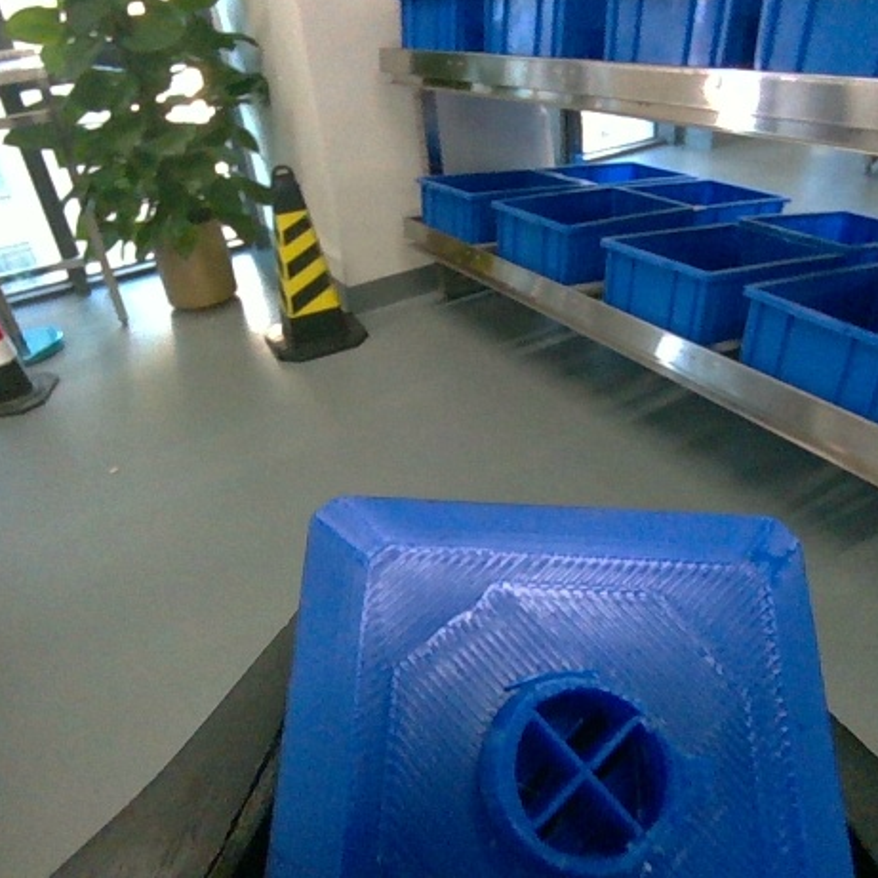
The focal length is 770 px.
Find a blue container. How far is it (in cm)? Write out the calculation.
Position in the image: (538, 688)
Opposite edges: (290, 688), (821, 688)
Apparent size = 821 − 290 = 531 px
Actual size ≈ 4.6 cm
Depth = focal length × actual size / apparent size = 770 × 4.6 / 531 = 6.7 cm
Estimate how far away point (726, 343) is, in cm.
172.3
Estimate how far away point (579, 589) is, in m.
0.07
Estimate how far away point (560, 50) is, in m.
1.85
